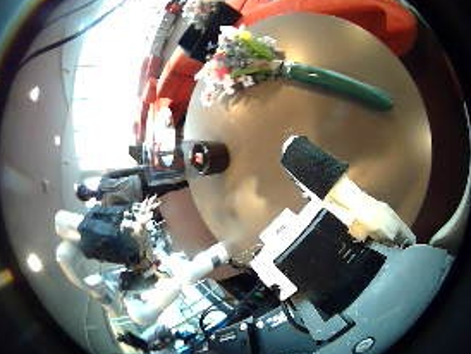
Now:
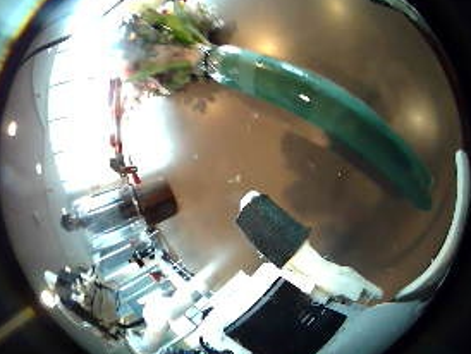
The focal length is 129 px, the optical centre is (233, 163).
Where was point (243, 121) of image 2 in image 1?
[299, 101]
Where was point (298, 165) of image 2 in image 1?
[324, 120]
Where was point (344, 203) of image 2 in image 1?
[346, 137]
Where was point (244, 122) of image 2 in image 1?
[300, 102]
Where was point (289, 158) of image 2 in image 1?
[320, 118]
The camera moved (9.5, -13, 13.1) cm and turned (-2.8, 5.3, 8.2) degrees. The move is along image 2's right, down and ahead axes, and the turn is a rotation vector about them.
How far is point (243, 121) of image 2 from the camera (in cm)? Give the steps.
Match in image 1: (299, 101)
Lens distortion: too large to triangulate
Depth by eye ≈ 14.1 cm
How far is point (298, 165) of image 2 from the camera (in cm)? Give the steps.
Match in image 1: (324, 120)
Lens distortion: too large to triangulate
Depth by eye ≈ 11.6 cm
